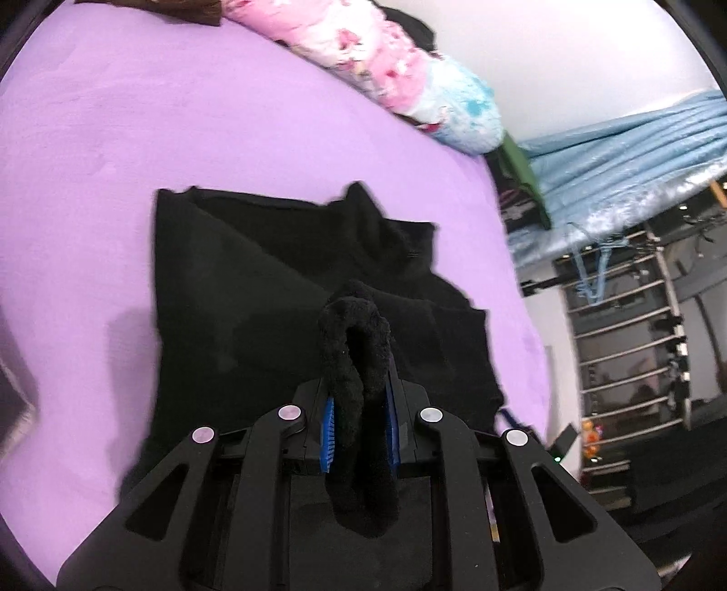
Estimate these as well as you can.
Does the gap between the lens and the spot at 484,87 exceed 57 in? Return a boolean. False
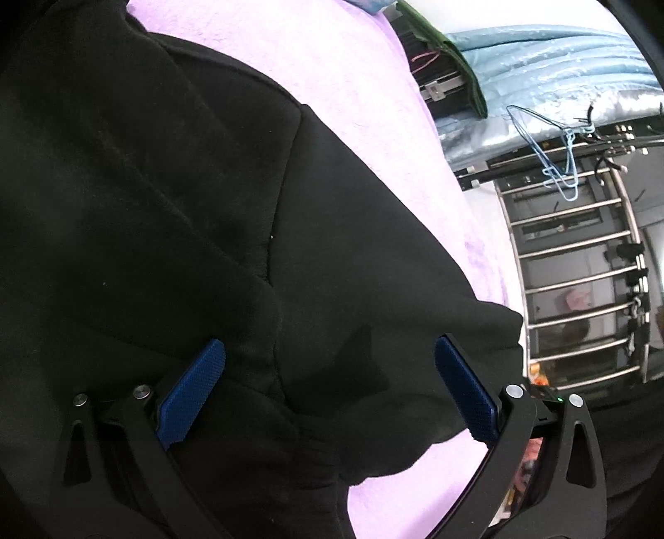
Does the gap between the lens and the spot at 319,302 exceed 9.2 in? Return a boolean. False
